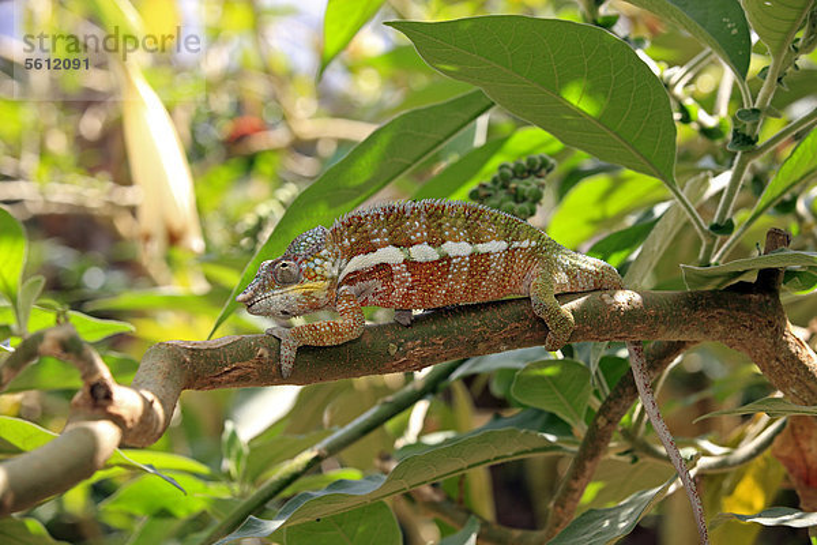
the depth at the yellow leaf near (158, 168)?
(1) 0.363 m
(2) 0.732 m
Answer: (2)
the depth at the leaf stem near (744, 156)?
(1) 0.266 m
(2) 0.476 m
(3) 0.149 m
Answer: (2)
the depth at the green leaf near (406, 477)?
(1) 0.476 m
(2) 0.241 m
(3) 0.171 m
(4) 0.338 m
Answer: (1)
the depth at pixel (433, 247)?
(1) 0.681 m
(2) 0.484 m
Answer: (2)
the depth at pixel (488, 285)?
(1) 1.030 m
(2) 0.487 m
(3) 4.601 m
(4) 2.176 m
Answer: (2)
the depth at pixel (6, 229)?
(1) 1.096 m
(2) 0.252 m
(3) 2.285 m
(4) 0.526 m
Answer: (4)
